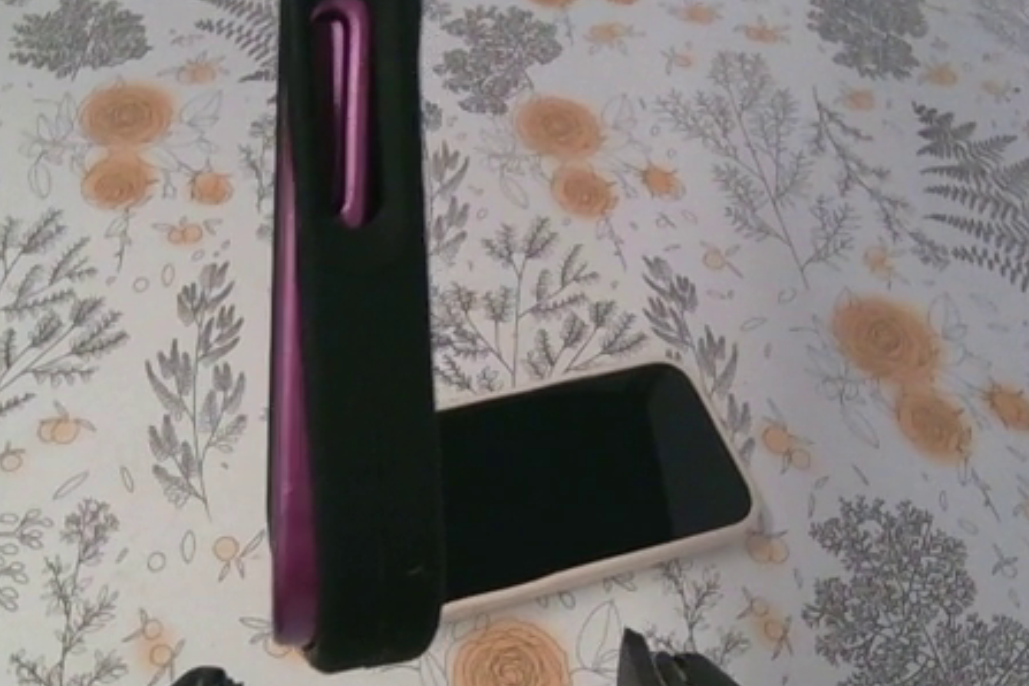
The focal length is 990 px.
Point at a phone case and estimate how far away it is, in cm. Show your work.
Position in the image: (353, 408)
Edges: (276, 239), (421, 235)
Apparent span = √((421 - 276)² + (239 - 235)²) = 145 px
Real span ≈ 1.2 cm
Distance = focal length × real span / apparent span = 990 × 1.2 / 145 = 8.2 cm
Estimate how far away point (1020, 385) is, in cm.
40.7
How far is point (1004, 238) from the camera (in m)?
0.46
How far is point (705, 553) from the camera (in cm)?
34.9
